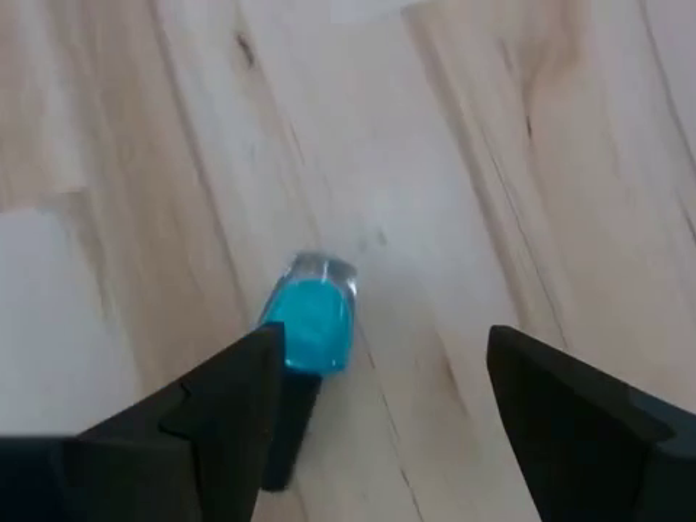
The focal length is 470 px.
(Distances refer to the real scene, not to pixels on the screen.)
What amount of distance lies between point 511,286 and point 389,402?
5.2 cm

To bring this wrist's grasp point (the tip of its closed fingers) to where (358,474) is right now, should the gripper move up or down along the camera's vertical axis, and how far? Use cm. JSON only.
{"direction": "down", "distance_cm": 4.3}

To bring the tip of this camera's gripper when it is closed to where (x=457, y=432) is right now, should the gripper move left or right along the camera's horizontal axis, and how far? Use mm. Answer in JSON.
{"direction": "right", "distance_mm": 23}

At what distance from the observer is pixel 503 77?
15.6cm

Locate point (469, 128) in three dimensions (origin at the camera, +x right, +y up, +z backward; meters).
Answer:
(0.039, 0.043, -0.153)

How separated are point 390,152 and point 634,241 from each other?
8.3 centimetres

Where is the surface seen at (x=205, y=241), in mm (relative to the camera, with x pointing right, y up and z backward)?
(-44, 6, -144)

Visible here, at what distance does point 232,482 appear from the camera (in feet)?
0.238

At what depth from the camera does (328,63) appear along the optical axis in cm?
15.4

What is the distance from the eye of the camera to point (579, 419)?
71 millimetres

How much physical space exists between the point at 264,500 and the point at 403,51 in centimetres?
14.7

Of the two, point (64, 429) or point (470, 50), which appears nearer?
point (64, 429)

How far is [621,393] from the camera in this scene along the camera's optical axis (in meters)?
0.071

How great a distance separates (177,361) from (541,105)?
0.142 metres

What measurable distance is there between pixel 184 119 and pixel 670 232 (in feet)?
0.525

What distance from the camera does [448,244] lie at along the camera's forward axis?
14.7cm

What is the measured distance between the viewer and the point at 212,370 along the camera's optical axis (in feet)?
0.255

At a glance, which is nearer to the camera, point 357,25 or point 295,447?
point 295,447

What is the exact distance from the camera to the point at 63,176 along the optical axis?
0.145 meters

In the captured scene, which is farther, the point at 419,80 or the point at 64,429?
the point at 419,80

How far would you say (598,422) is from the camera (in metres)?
0.067

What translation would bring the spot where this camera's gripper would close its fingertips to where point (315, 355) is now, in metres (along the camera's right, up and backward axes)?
(-0.018, -0.005, -0.012)

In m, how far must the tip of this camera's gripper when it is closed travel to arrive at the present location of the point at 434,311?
0.039

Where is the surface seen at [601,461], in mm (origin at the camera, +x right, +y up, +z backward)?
(36, -29, -66)

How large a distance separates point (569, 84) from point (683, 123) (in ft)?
0.133
